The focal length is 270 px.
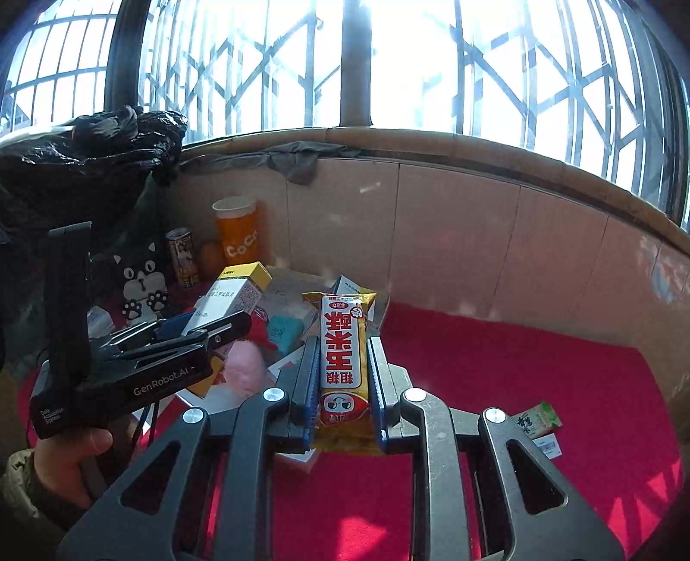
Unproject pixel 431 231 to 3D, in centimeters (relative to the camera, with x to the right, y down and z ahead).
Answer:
(14.6, -8.2, 40.9)

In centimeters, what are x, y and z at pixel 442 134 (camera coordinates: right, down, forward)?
(16.3, -23.8, 36.1)

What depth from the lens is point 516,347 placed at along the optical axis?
0.373 m

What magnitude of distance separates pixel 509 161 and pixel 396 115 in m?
0.243

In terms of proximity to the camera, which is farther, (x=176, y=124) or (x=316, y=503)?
(x=176, y=124)

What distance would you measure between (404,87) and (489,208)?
30.2cm

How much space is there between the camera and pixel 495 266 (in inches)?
15.58

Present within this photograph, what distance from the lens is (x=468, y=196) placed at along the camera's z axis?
0.363m

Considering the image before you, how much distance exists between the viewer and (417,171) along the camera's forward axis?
0.372 metres

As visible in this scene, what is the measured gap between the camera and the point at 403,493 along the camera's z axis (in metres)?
0.199

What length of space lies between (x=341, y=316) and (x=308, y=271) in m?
0.420

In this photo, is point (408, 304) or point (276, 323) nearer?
point (276, 323)

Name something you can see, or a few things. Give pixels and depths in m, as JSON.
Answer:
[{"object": "yellow snack bar", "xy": [344, 367], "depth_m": 0.094}, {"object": "red worktop", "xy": [539, 358], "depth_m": 0.343}]

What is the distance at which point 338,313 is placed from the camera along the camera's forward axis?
113mm

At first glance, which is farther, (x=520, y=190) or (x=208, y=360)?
(x=520, y=190)

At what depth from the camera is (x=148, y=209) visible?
1.633 feet

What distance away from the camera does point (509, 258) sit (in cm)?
38.1

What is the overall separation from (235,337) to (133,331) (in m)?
0.101
